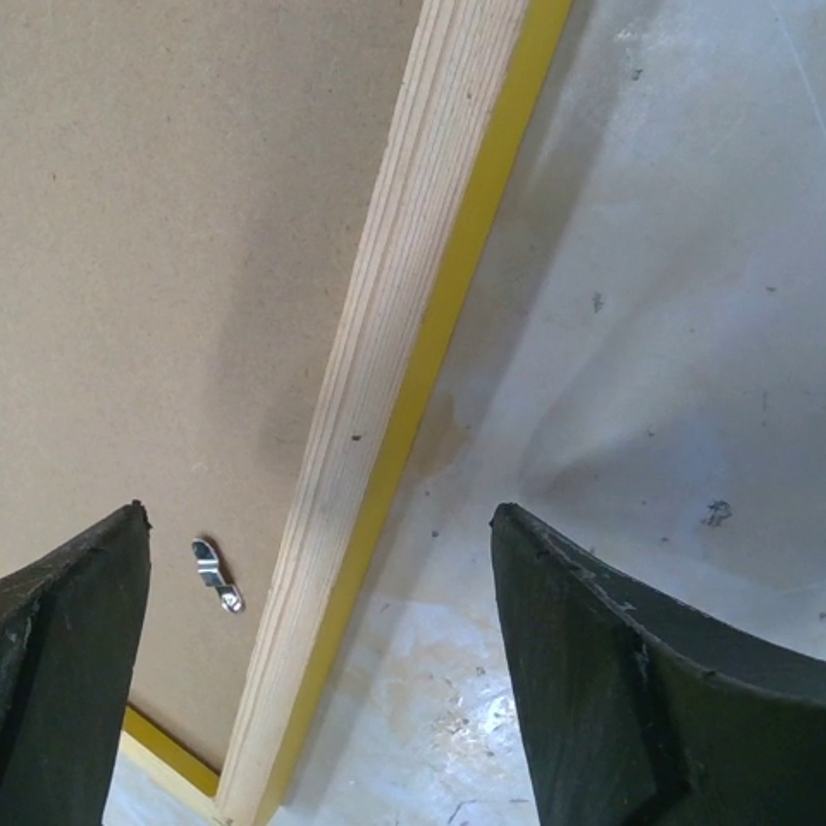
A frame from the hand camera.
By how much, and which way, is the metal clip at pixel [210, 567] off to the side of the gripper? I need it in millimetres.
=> My estimate is 32 millimetres left.
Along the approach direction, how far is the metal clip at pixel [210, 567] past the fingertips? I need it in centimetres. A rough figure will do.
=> About 2 centimetres.
